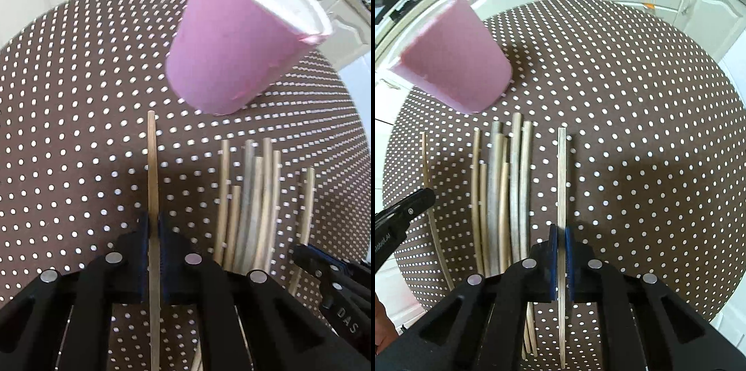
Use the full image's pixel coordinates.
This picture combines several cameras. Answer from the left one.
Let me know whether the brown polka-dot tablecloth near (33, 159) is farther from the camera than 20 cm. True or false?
False.
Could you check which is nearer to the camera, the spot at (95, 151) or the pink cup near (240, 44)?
pink cup near (240, 44)
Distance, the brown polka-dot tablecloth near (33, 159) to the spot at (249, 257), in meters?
0.175
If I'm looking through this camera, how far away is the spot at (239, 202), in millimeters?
156
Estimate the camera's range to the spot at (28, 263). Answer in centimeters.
11.0
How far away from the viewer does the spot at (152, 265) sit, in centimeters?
12.7
